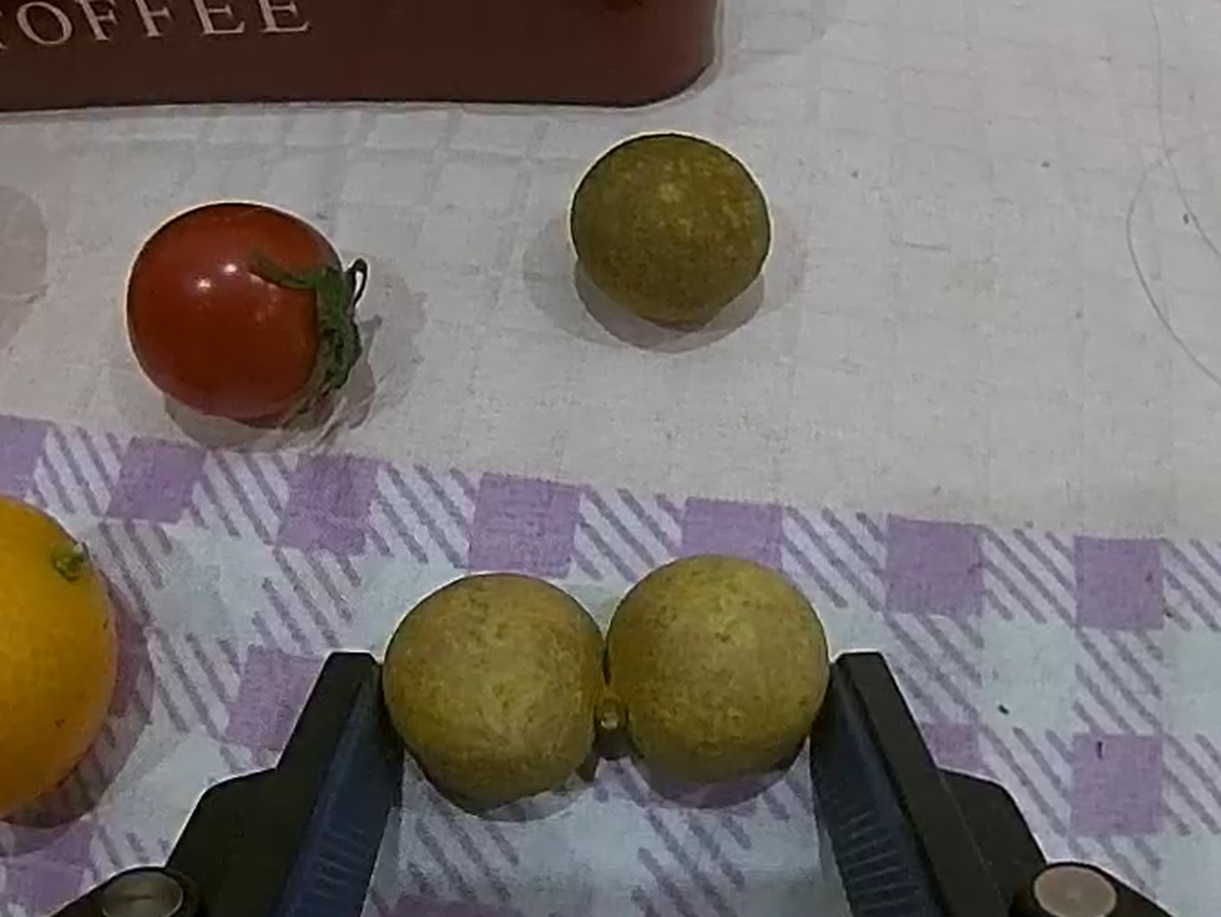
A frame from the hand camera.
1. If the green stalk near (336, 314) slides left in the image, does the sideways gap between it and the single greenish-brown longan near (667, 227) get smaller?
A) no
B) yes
A
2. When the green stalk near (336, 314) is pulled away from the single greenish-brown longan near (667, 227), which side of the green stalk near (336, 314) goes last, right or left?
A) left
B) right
B
